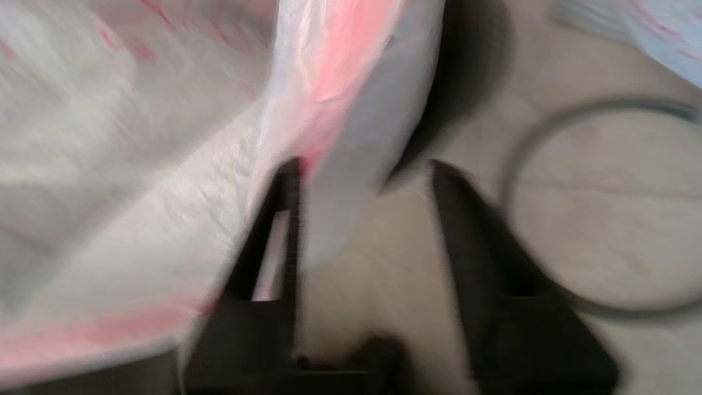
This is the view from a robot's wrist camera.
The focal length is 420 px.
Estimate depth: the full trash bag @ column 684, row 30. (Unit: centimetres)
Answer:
roughly 33.0 cm
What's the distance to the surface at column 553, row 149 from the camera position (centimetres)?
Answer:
roughly 47.8 cm
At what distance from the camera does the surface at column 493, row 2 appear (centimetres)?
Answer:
roughly 46.6 cm
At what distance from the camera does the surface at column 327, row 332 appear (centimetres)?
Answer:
roughly 73.6 cm
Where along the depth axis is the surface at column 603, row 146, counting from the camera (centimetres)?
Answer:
roughly 45.2 cm
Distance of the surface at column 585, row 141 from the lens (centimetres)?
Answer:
roughly 46.0 cm
